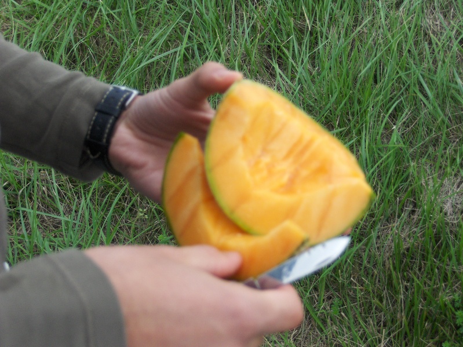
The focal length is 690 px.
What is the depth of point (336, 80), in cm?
77.8
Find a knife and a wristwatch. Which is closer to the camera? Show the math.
Knife: pixel (302, 263), depth: about 44.1 cm
Wristwatch: pixel (107, 125), depth: about 59.0 cm
Depths: 44.1 < 59.0
Closer to the camera: knife
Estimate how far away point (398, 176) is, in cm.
73.4
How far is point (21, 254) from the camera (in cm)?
75.0
